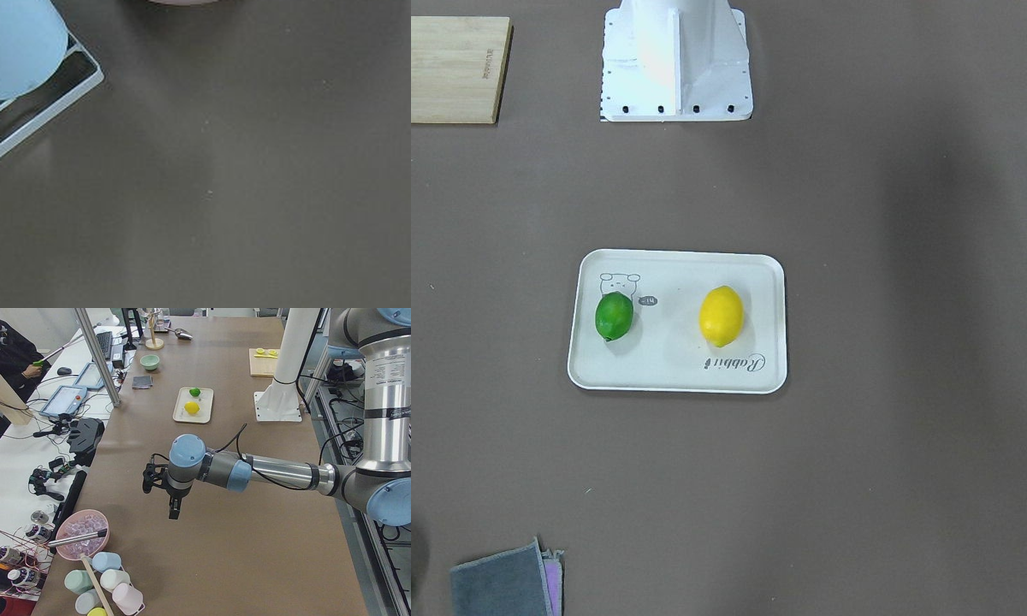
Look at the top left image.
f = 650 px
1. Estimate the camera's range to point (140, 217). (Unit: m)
0.452
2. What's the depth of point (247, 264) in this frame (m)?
0.438
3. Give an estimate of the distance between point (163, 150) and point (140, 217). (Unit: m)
0.051
